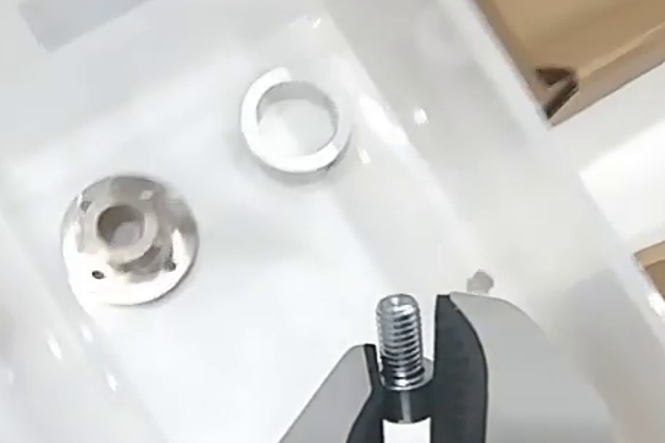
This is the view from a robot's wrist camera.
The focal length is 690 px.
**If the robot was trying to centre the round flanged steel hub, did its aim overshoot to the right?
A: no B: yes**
B

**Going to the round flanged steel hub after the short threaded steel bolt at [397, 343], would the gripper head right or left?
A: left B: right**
A

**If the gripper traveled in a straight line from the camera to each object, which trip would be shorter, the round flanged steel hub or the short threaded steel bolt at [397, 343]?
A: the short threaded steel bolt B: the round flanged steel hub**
A

